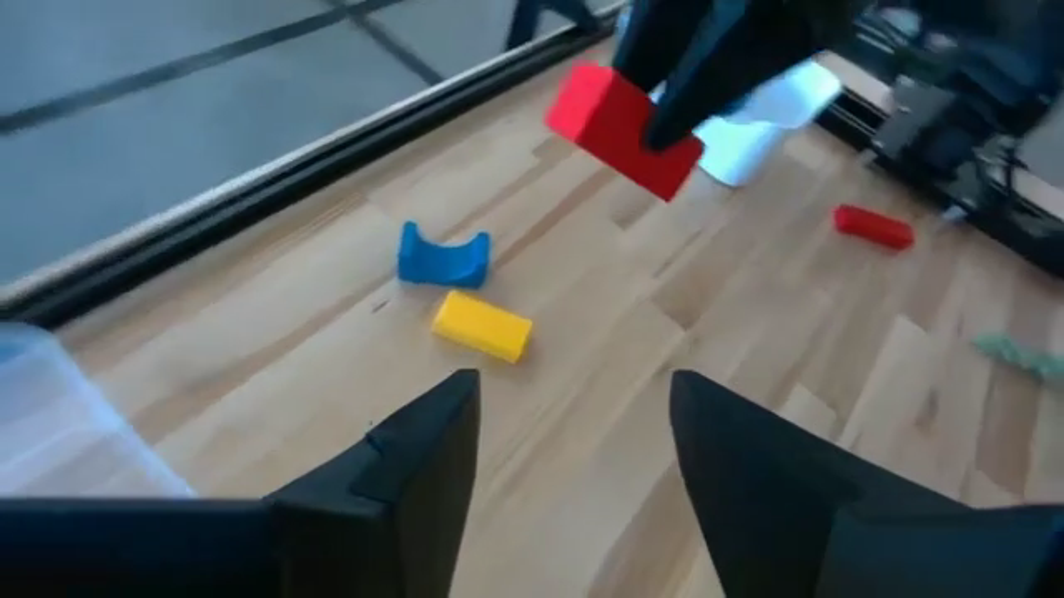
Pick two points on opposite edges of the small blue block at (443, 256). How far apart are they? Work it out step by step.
True size ≈ 6.1 cm
Edge pixels: (399, 250), (487, 263)
Size in the image = √((487 − 399)² + (263 − 250)²) = 89 px
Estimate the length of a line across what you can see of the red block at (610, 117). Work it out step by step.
True size ≈ 6.2 cm
Edge pixels: (562, 86), (691, 169)
Size in the image = √((691 − 562)² + (169 − 86)²) = 153 px
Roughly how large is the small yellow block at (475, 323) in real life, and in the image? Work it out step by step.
True size ≈ 6.1 cm
Edge pixels: (440, 309), (524, 344)
Size in the image = √((524 − 440)² + (344 − 309)²) = 91 px
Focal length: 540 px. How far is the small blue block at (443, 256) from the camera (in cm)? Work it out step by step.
Distance from the camera = focal length × true size ÷ size in the image = 540 × 6.1 ÷ 89 = 37.0 cm
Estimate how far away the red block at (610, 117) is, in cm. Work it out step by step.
Distance from the camera = focal length × true size ÷ size in the image = 540 × 6.2 ÷ 153 = 21.9 cm
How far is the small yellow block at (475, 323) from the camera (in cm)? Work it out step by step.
Distance from the camera = focal length × true size ÷ size in the image = 540 × 6.1 ÷ 91 = 36.2 cm
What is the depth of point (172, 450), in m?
0.290
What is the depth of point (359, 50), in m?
1.931
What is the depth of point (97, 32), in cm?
166.8
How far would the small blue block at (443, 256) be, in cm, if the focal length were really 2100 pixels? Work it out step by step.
Distance from the camera = focal length × true size ÷ size in the image = 2100 × 6.1 ÷ 89 = 143.9 cm
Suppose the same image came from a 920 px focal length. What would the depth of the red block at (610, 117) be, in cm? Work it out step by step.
Distance from the camera = focal length × true size ÷ size in the image = 920 × 6.2 ÷ 153 = 37.3 cm
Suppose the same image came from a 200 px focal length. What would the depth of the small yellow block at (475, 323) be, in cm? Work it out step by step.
Distance from the camera = focal length × true size ÷ size in the image = 200 × 6.1 ÷ 91 = 13.4 cm
